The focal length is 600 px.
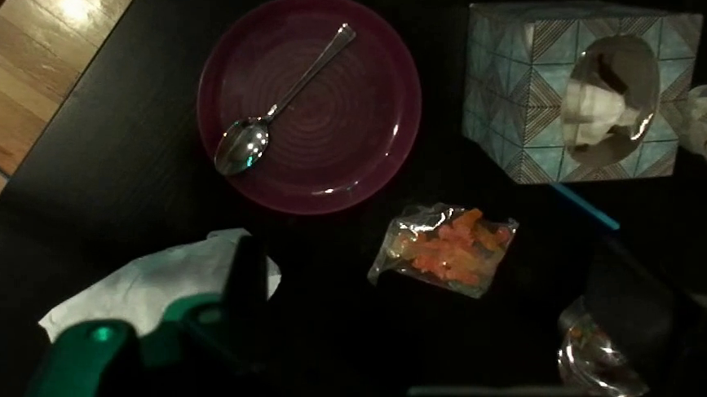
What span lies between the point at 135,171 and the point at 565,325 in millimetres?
431

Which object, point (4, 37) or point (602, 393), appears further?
point (4, 37)

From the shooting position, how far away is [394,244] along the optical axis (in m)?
0.560

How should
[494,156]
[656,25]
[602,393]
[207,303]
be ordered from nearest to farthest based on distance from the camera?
[207,303]
[656,25]
[494,156]
[602,393]

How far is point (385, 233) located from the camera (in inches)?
22.27

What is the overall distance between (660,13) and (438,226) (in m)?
0.243

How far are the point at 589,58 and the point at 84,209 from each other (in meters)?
0.423

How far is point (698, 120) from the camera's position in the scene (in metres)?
0.533

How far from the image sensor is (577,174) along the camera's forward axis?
430 millimetres

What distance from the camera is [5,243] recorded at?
515mm

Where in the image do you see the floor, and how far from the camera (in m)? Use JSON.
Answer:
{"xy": [76, 5], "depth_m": 1.118}

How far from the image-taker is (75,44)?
114.3 centimetres

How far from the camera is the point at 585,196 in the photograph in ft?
1.921

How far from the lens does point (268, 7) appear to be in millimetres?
472

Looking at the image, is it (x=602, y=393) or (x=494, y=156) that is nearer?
(x=494, y=156)

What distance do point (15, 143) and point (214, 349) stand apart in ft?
4.241

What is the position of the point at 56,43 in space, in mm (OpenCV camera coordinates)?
(-582, -305, 1138)

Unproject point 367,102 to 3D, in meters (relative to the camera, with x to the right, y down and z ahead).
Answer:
(0.011, -0.083, 0.516)
